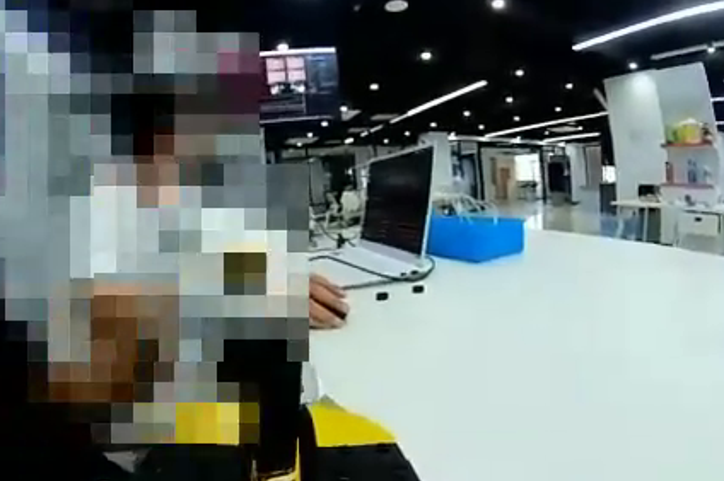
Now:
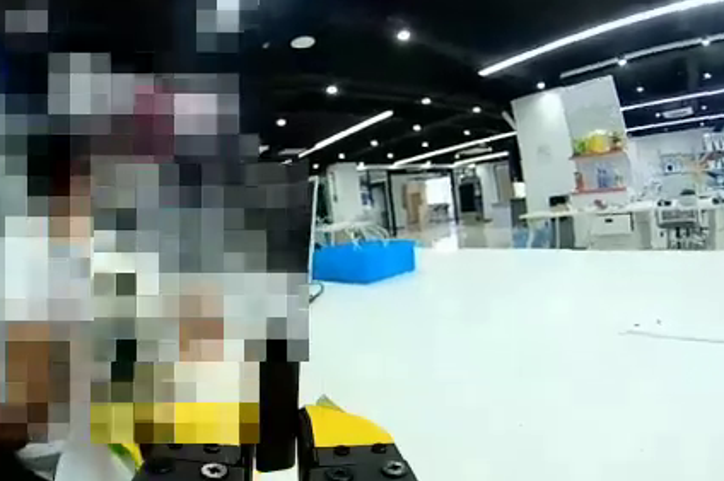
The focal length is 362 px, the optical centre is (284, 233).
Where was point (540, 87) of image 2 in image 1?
[632, 68]
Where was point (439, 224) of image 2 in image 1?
[527, 202]
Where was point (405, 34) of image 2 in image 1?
[498, 2]
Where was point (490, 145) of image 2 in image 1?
[581, 124]
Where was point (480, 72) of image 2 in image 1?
[573, 46]
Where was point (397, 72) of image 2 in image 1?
[490, 41]
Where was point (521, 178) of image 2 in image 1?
[612, 162]
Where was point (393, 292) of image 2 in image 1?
[500, 274]
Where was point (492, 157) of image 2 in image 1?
[582, 137]
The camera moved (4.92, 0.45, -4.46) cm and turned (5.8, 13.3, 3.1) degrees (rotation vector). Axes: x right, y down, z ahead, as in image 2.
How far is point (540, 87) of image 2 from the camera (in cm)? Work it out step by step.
Same point in image 1: (632, 68)
Lens distortion: too large to triangulate
Estimated depth ≈ 405.5 cm
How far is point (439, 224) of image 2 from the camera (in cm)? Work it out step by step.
Same point in image 1: (527, 202)
Lens distortion: too large to triangulate
Estimated depth ≈ 476.5 cm
